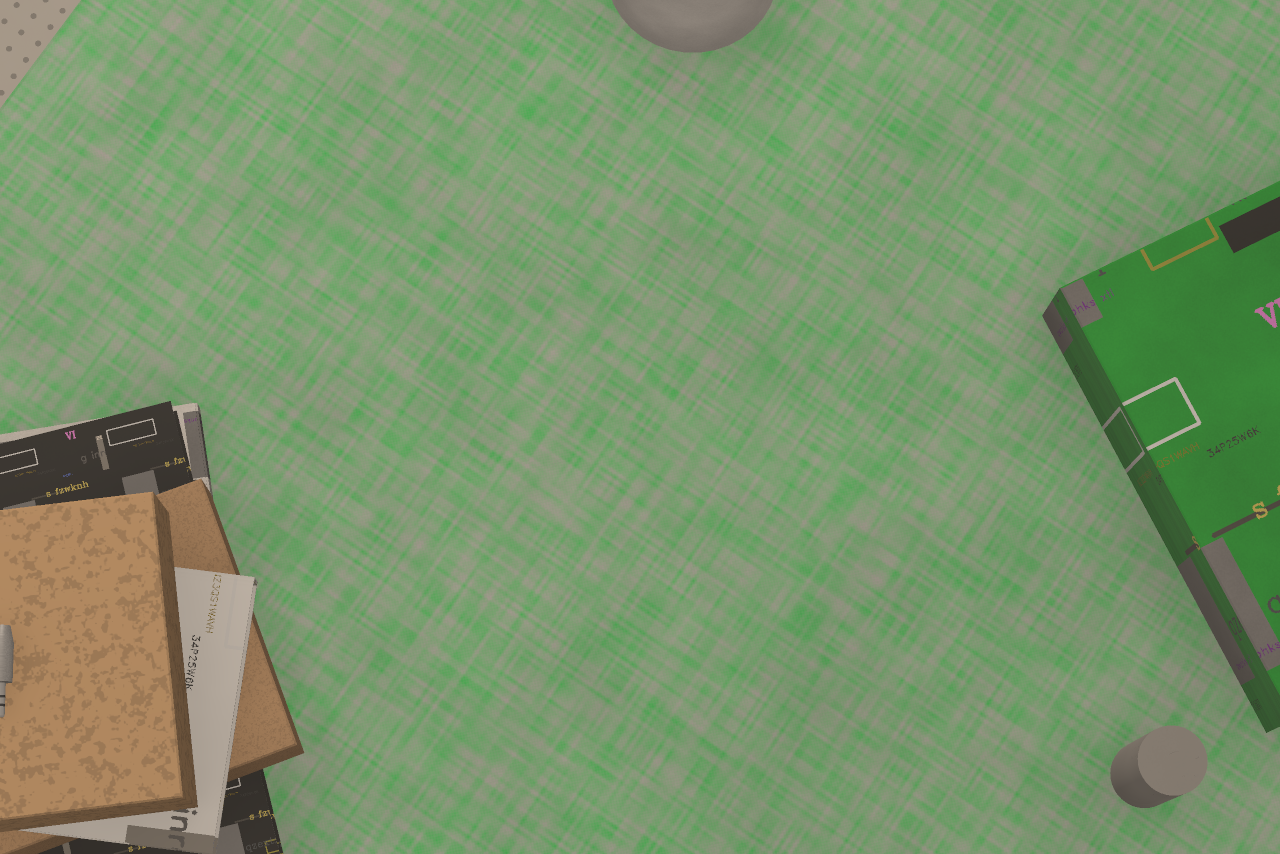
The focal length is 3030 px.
The estimated depth of the point at [1166, 406] from the camera is 4.4 feet.
In camera coordinates, the point at [784, 753] has a depth of 4.4 feet.
The range from the camera to the point at [1249, 488] is 4.3 feet.
The distance from the camera to the cylinder at [1159, 767] is 4.2 feet.
Along the camera's viewing axis, the point at [35, 111] is 4.6 feet out.
The point at [1166, 406] and the cylinder at [1159, 767] are 0.5 feet apart.
